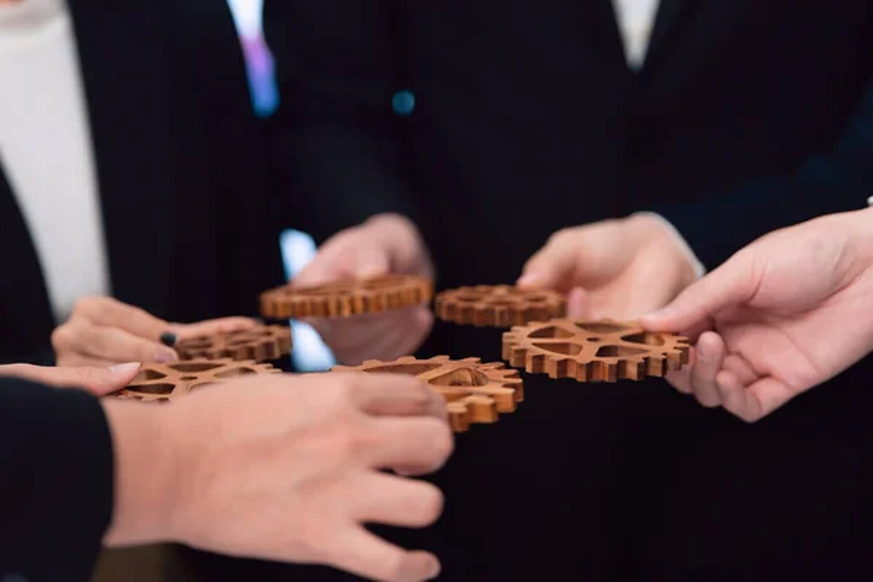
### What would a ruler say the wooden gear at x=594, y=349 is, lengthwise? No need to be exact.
0.09 m

